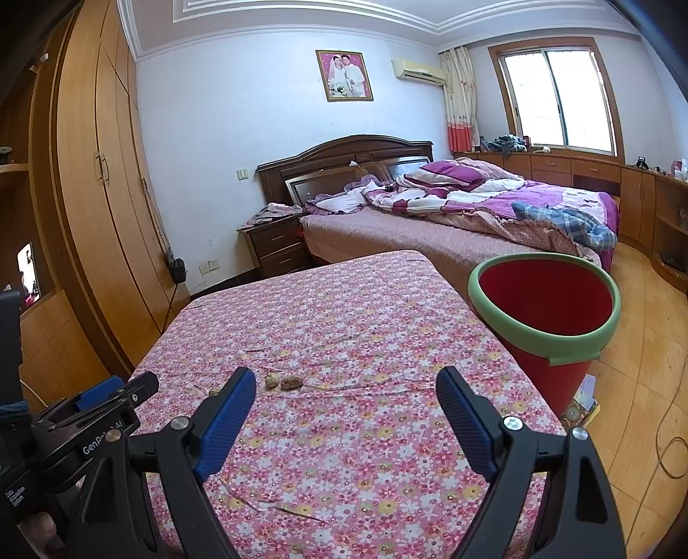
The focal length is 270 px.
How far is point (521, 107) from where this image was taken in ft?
7.115

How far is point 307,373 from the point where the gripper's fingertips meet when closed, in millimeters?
176

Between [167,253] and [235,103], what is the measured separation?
142.1 centimetres

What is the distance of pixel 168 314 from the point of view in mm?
1167

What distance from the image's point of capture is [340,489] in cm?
16.2

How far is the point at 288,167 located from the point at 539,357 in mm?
2330

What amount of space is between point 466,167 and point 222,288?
2.186m

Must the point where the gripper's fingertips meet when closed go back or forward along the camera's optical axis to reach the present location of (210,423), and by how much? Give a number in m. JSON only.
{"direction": "back", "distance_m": 0.057}

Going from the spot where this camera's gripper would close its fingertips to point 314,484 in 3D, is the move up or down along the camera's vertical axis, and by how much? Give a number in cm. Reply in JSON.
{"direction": "down", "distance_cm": 11.0}

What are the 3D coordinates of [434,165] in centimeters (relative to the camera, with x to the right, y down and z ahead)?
(64.5, -96.6, 166.5)

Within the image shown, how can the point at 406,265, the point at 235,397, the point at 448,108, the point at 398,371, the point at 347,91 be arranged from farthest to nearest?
the point at 448,108 > the point at 347,91 > the point at 406,265 > the point at 398,371 > the point at 235,397

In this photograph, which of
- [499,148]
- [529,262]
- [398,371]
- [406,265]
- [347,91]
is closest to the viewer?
[398,371]

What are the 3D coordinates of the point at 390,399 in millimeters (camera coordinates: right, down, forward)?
(43, 96, 236)

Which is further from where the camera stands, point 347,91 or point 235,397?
point 347,91

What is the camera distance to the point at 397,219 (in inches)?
53.53

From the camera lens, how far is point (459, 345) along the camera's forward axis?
0.272 metres

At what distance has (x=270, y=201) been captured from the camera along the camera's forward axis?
211.8 cm

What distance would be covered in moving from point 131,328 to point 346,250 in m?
1.170

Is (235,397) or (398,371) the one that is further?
(398,371)

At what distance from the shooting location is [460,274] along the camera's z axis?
0.830m

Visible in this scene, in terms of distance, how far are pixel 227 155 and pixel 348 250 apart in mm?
1405

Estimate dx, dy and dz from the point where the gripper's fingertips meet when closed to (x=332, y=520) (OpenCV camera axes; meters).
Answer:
(-0.010, 0.121, 0.009)

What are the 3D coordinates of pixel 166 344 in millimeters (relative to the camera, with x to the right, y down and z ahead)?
(-349, 90, 424)

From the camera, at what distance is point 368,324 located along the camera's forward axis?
35.5 centimetres

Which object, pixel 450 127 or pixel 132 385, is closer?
pixel 132 385

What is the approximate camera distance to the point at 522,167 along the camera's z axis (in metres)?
2.260

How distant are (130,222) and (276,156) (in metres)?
1.500
